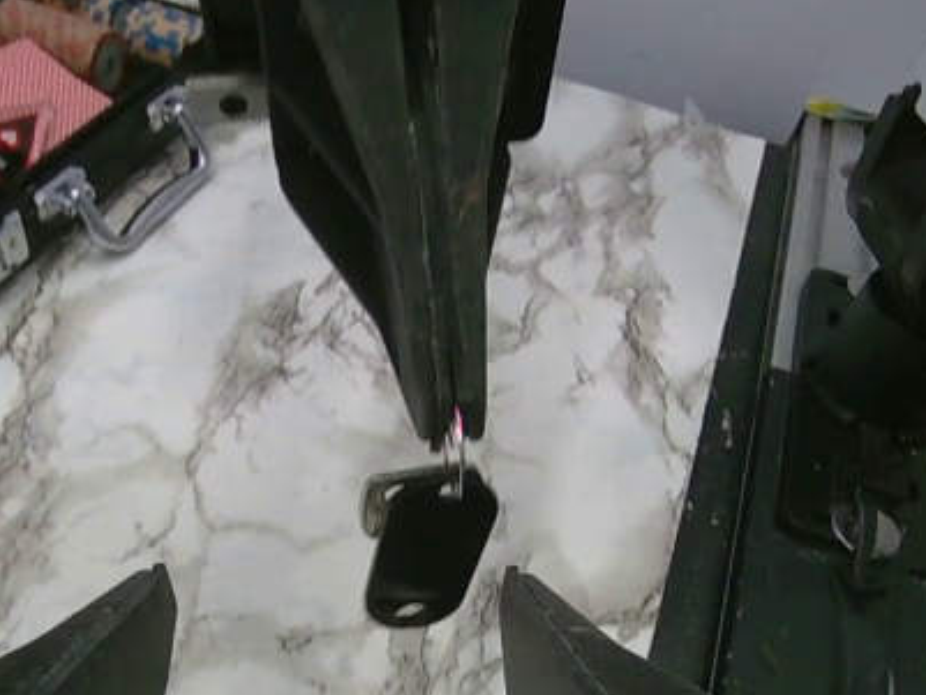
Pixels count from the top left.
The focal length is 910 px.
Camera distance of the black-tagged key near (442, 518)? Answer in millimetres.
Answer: Approximately 174 mm.
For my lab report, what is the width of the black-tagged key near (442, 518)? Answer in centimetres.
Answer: Approximately 2.1 cm.
